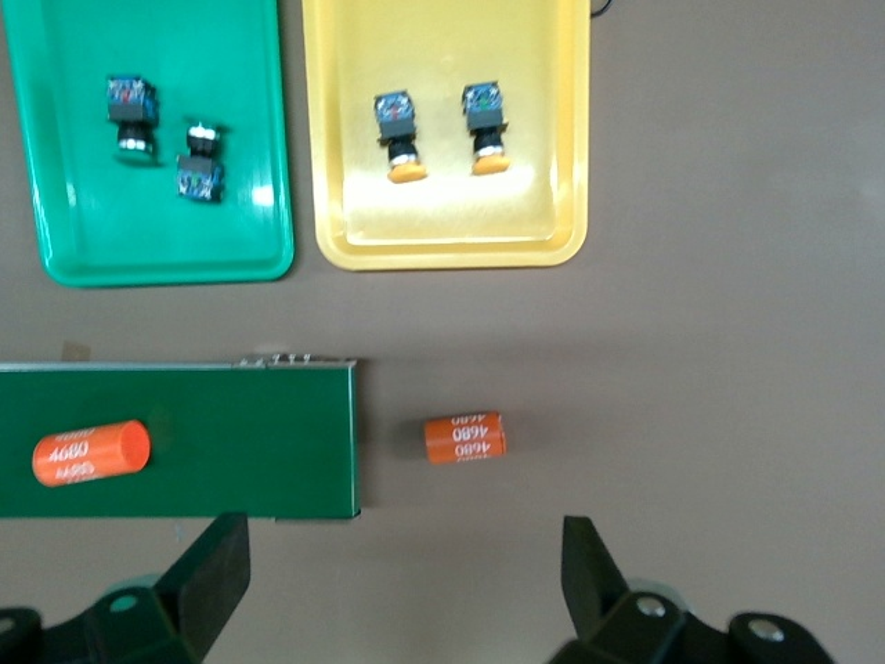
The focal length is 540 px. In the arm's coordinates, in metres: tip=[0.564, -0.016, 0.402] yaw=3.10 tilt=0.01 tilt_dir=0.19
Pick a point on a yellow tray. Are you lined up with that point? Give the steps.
Yellow tray: pixel (520, 215)
Where the gripper would land: (434, 346)
Gap right in the image: about 0.089 m
Gap up in the image: about 0.135 m
Image right, in the arm's axes = (cos(yaw), sin(yaw)) = (cos(3.10), sin(3.10)) = (-0.999, 0.042)
Image up, in the arm's axes = (-sin(yaw), cos(yaw)) = (-0.042, -0.999)
Move = gap right * image right + gap up * image up = 0.089 * (-0.999, 0.042) + 0.135 * (-0.042, -0.999) = (-0.095, -0.131) m
Target = tip + move = (0.564, -0.016) + (-0.095, -0.131) = (0.469, -0.147) m
Distance to move = sqrt((-0.095)^2 + (-0.131)^2) = 0.162 m
Lined up (within 0.02 m)? 0.162 >= 0.02, so no
